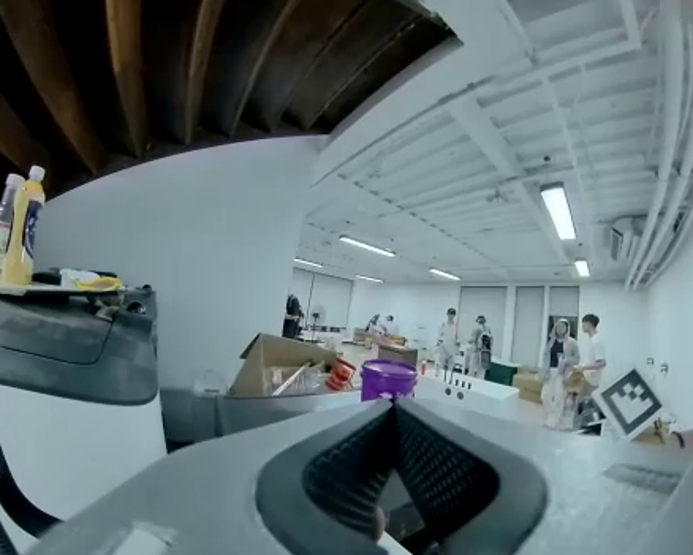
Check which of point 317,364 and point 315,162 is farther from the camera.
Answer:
point 315,162
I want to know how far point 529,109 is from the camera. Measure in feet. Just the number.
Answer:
3.7
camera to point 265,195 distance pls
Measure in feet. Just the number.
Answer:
5.4
